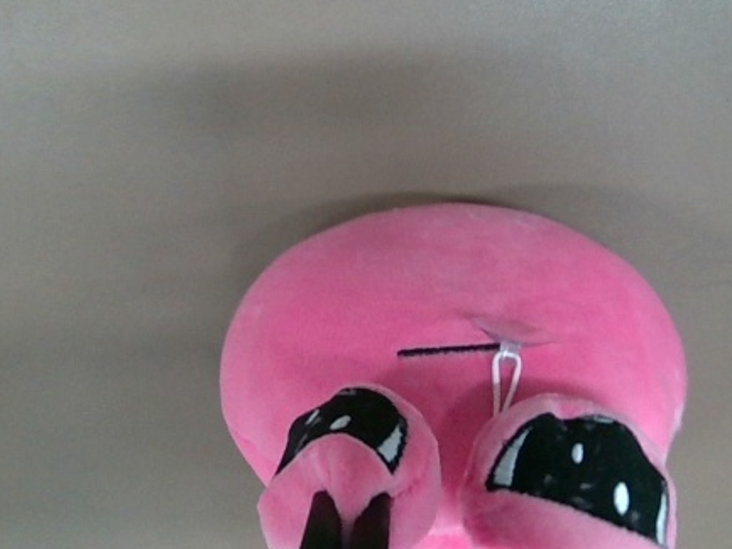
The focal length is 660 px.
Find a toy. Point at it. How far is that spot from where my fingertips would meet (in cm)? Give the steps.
Where the fingertips would meet: at (351, 527), depth ≈ 16.4 cm
Toy: at (460, 358), depth ≈ 20.9 cm
Forward = object depth - fingertip depth = 20.9 - 16.4 = 4.5 cm
Right of the fingertips ≈ 3.2 cm
Down from the fingertips ≈ -3.8 cm
Total distance = sqrt(forward^2 + right^2 + down^2) = sqrt(4.5^2 + 3.2^2 + (-3.8)^2) = 6.7 cm
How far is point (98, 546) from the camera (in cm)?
41.8
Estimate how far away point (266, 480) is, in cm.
22.7
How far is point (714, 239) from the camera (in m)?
0.30
